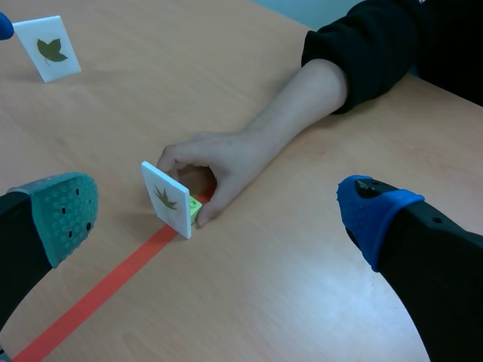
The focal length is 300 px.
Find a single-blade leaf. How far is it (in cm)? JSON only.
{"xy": [49, 47], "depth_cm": 44.3}
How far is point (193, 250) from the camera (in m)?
0.342
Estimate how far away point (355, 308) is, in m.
0.316
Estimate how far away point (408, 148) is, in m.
0.453
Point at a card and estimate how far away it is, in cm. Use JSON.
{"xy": [168, 199], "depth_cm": 30.5}
